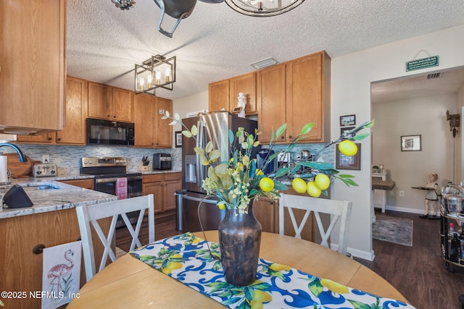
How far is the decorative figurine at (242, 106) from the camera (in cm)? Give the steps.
Opposite edges: (242, 92), (241, 117)
Real size ≈ 35.8 cm
Size in the image = √((242 - 241)² + (117 - 92)²) = 25 px
Focal length ≈ 230 px
Depth = focal length · real size / size in the image = 230 · 35.8 / 25 = 329.4 cm
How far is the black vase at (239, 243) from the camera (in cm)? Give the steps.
Opposite edges: (237, 208), (245, 285)
Real size ≈ 26.3 cm
Size in the image = √((245 - 237)² + (285 - 208)²) = 77 px
Depth = focal length · real size / size in the image = 230 · 26.3 / 77 = 78.6 cm
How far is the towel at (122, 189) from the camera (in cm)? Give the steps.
Opposite edges: (121, 177), (121, 199)
Real size ≈ 34.8 cm
Size in the image = 199 - 177 = 22 px
Depth = focal length · real size / size in the image = 230 · 34.8 / 22 = 363.8 cm
